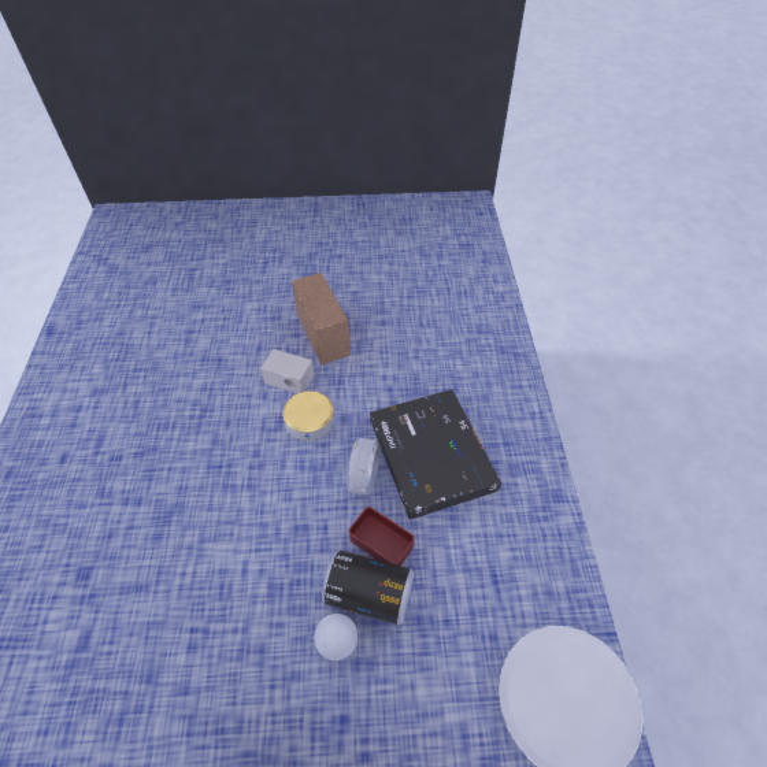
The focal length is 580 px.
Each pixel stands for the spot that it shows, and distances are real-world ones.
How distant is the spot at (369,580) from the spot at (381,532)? 122 mm.
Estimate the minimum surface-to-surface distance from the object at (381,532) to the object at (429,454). 26 mm.
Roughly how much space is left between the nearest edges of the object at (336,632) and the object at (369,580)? 6 mm.
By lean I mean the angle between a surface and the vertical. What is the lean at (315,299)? 90 degrees.
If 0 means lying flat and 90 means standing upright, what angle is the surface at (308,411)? 0 degrees.
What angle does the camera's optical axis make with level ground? 52 degrees.
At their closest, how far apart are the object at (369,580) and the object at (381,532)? 7 mm.
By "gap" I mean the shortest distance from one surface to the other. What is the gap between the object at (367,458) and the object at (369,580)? 95 mm.
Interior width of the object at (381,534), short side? 48 mm.
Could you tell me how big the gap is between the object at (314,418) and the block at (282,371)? 18 mm.
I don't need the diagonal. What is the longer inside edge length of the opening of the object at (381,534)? 84 mm.
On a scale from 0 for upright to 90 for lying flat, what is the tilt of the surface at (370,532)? 90 degrees.
